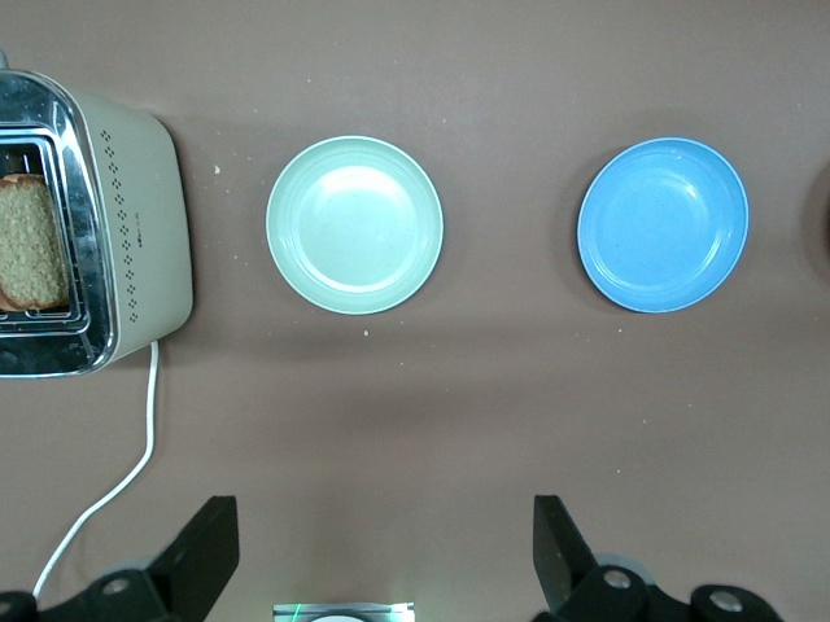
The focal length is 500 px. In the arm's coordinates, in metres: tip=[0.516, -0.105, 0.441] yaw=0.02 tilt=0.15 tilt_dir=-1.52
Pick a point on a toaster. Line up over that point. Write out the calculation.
Toaster: pixel (101, 154)
Going straight down, the gripper lands at: (408, 282)
Gap right in the image ≈ -0.250 m
Gap up in the image ≈ 0.137 m
Image right, in the arm's axes = (cos(yaw), sin(yaw)) = (cos(0.02), sin(0.02)) = (1.000, 0.020)
Image up, in the arm's axes = (-sin(yaw), cos(yaw)) = (-0.020, 1.000)
Move = gap right × image right + gap up × image up = -0.250 × (1.000, 0.020) + 0.137 × (-0.020, 1.000) = (-0.253, 0.132) m
New position = tip + move = (0.516, -0.105) + (-0.253, 0.132) = (0.263, 0.027) m
Length of the move = √((-0.253)² + 0.132²) = 0.285 m
Lined up before the move (within 0.02 m)? 0.285 ≥ 0.02, so no
